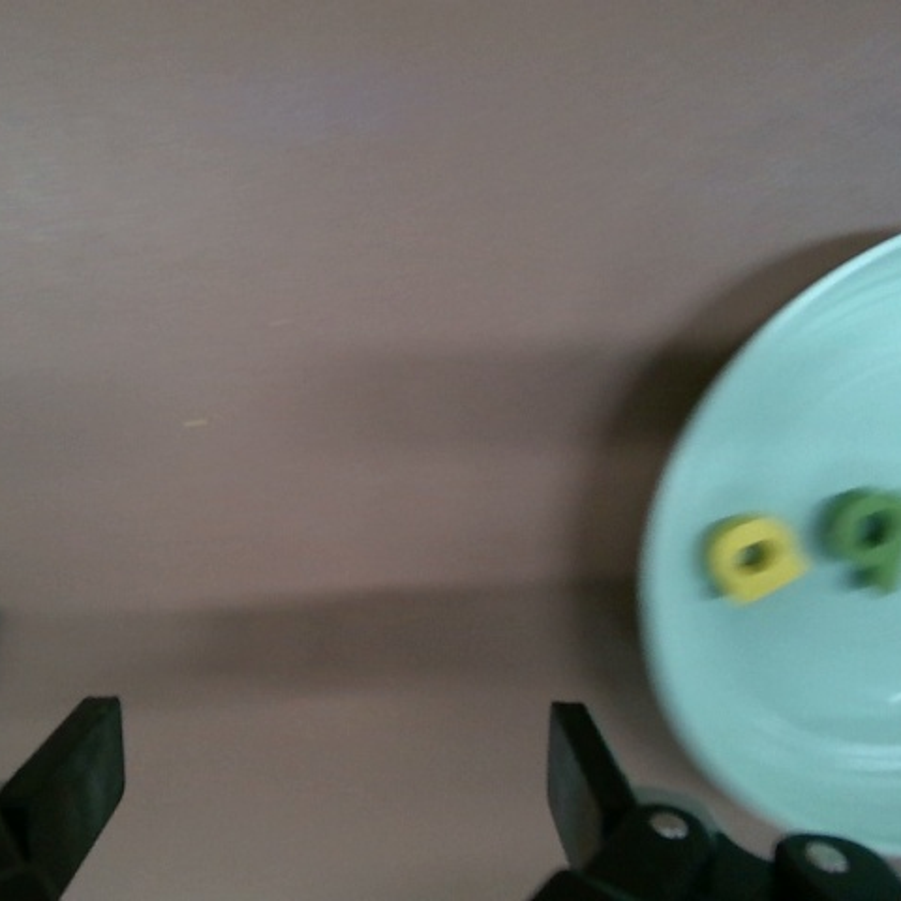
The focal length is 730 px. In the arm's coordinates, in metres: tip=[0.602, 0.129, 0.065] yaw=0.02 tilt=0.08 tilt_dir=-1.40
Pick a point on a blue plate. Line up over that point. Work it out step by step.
Blue plate: at (828, 699)
Where the gripper would land: (350, 596)
Error right in the picture ≈ 0.157 m
Error up in the picture ≈ -0.038 m
Picture right, in the arm's axes = (cos(yaw), sin(yaw)) = (cos(0.02), sin(0.02)) = (1.000, 0.020)
Picture up, in the arm's axes = (-sin(yaw), cos(yaw)) = (-0.020, 1.000)
Move = error right × picture right + error up × picture up = 0.157 × (1.000, 0.020) + (-0.038) × (-0.020, 1.000) = (0.158, -0.035) m
New position = tip + move = (0.602, 0.129) + (0.158, -0.035) = (0.760, 0.094) m
Distance to move = √(0.158² + (-0.035)²) = 0.162 m
Already lined up (within 0.02 m)? 0.162 ≥ 0.02, so no
